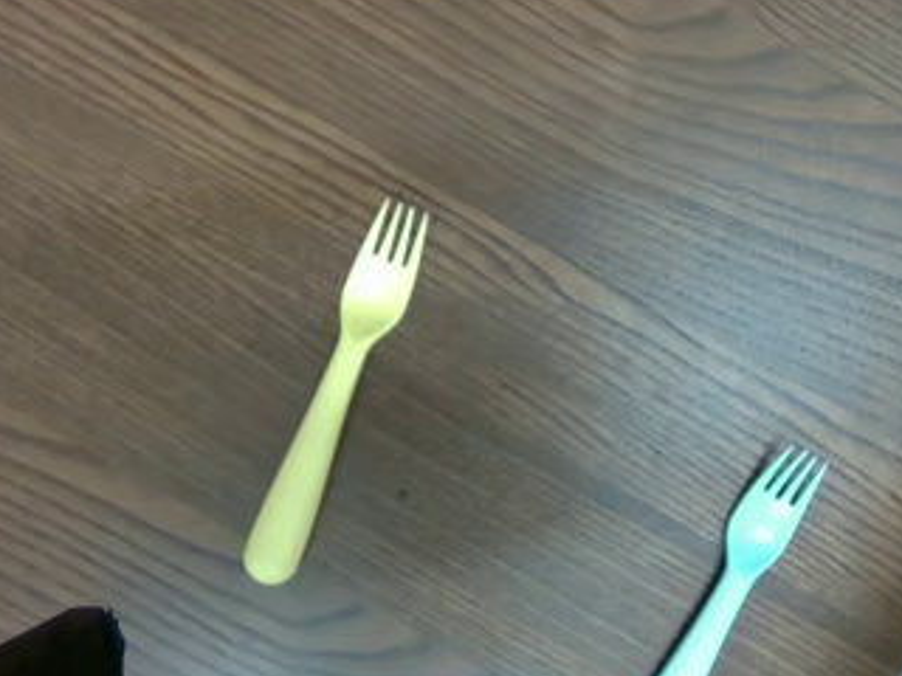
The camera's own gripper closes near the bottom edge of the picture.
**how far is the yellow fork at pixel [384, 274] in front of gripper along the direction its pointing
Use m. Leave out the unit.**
0.266

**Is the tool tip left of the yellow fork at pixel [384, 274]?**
No.

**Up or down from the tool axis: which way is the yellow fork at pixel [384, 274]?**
down

